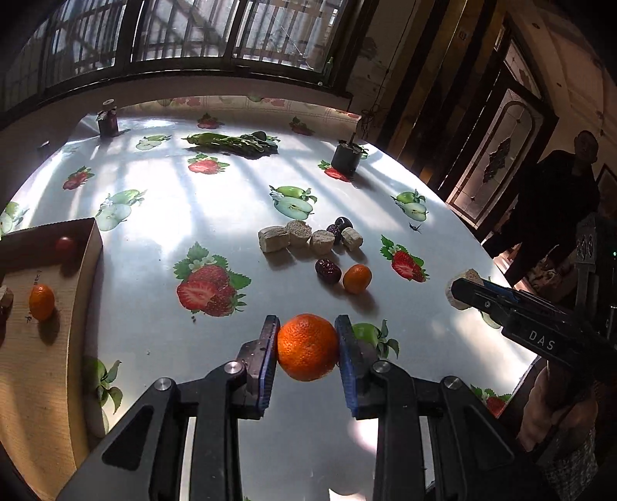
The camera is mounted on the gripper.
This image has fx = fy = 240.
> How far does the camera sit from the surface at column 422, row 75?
about 950 mm
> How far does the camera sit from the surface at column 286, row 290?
about 239 mm
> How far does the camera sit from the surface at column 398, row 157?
about 1272 mm
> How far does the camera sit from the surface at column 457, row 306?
about 192 mm
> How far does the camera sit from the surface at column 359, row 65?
about 1052 mm
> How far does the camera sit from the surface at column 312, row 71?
about 1087 mm
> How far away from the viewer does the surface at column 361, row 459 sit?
about 139 mm
